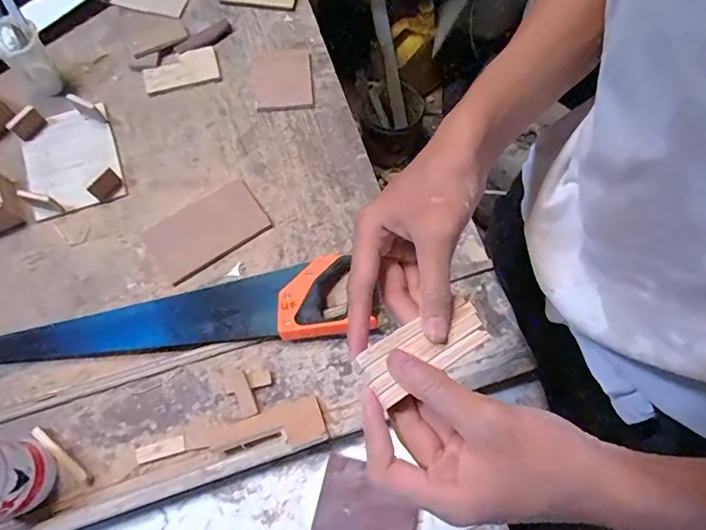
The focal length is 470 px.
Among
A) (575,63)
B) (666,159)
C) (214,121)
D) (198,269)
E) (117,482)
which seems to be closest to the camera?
(666,159)

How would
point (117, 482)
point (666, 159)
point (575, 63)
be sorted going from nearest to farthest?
point (666, 159) < point (575, 63) < point (117, 482)

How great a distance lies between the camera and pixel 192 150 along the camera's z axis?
722 millimetres

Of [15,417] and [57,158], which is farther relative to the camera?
[57,158]

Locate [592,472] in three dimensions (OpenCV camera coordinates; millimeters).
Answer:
(123, 106, 229)

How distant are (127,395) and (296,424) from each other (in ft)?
0.692

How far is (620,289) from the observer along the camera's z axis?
1.119ft

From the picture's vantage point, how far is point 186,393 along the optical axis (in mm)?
585

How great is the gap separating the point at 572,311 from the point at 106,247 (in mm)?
603

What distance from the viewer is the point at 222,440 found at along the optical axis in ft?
1.794

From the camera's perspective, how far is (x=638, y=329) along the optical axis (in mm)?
327

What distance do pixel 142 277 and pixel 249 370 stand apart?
20.3 cm

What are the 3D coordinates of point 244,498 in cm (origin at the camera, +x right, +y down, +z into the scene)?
(-12.4, 27.2, 55.1)

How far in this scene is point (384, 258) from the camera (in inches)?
12.67

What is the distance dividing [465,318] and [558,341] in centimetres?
33.9

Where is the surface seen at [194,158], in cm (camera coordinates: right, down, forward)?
(-23.2, -15.7, 71.6)

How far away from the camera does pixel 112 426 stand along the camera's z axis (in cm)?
57.6

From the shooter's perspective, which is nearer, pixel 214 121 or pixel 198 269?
pixel 198 269

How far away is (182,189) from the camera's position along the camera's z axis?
0.695 m

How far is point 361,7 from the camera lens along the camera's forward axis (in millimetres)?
1224

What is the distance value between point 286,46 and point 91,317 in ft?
1.678

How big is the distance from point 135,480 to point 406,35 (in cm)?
127.5
